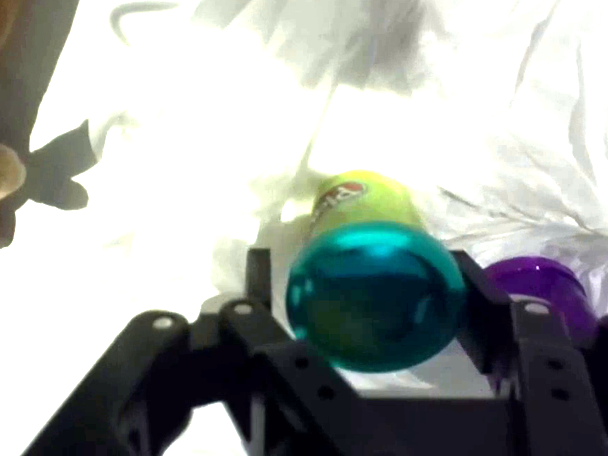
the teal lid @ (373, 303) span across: 1.9 inches.
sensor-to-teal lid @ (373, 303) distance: 5.6 inches.
